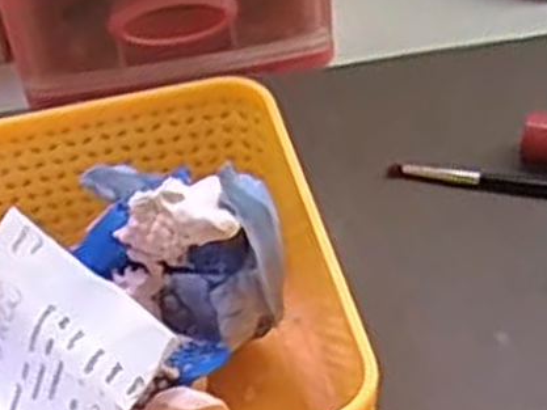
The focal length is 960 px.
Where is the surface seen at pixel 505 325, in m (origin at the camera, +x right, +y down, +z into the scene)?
(0.072, 0.038, 0.298)

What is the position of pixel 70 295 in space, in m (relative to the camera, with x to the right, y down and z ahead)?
(-0.055, 0.024, 0.258)

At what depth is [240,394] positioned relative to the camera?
27.9 cm

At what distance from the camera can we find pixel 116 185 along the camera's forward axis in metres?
0.289

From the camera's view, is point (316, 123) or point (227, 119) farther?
point (316, 123)

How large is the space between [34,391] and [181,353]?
4.2 centimetres

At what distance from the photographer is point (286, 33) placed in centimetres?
40.9

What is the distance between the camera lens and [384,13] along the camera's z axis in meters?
0.469

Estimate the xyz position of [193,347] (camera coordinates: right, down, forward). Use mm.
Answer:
(-22, 39, 262)

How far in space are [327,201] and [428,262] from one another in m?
0.046

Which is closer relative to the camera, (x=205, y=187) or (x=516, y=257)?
(x=205, y=187)

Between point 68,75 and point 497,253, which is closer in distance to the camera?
point 497,253

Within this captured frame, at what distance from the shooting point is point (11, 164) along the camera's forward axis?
298mm

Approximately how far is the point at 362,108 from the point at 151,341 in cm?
17.5

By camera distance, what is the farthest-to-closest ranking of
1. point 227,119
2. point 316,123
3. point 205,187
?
point 316,123 → point 227,119 → point 205,187

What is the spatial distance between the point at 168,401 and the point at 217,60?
19.2 centimetres

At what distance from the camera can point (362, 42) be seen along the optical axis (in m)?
0.469

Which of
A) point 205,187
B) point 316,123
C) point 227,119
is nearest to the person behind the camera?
point 205,187

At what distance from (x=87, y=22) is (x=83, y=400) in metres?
0.207

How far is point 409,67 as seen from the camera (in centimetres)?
41.0

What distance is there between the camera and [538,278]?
0.310 m

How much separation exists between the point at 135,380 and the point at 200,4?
0.607 ft

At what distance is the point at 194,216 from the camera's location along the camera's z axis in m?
0.242
